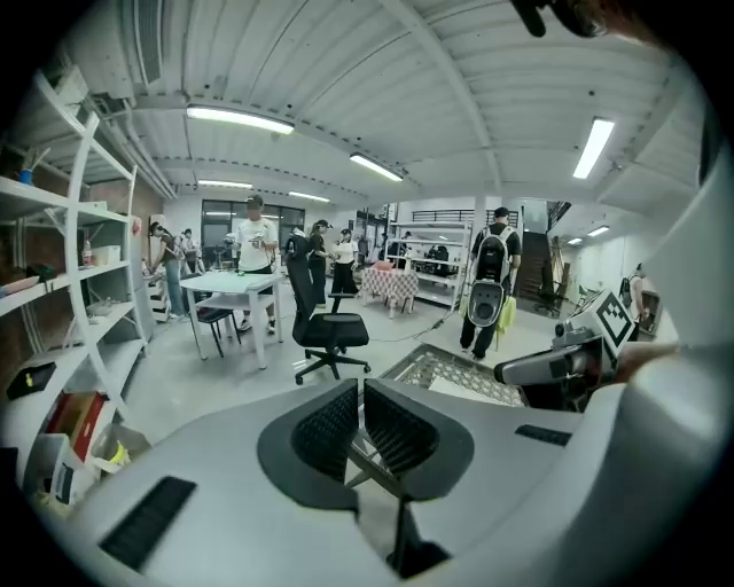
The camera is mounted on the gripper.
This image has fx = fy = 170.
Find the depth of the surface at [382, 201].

486.8 cm

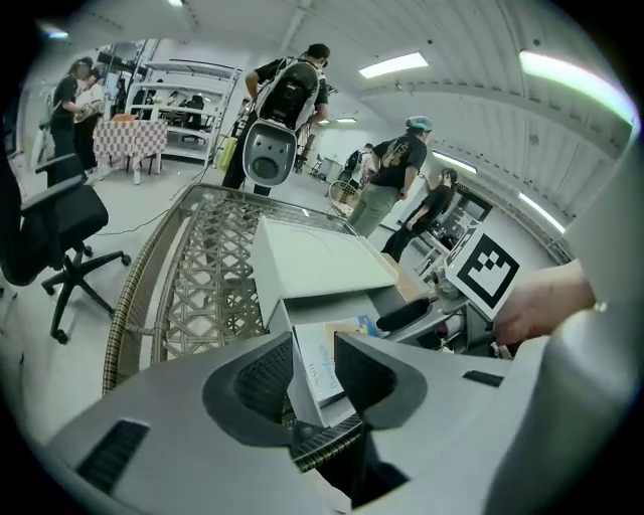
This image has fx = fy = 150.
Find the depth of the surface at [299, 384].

11.8 cm

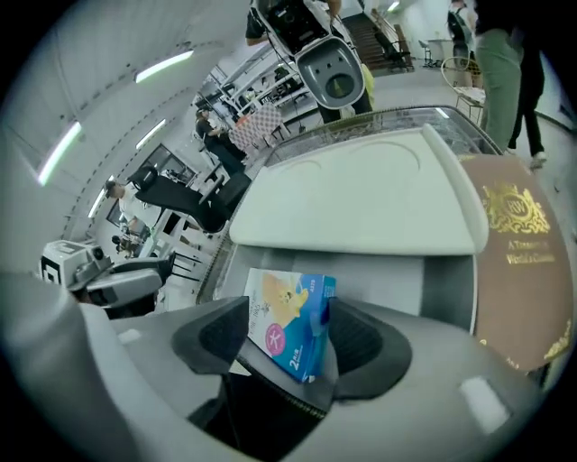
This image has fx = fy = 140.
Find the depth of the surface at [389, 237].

8.1 cm

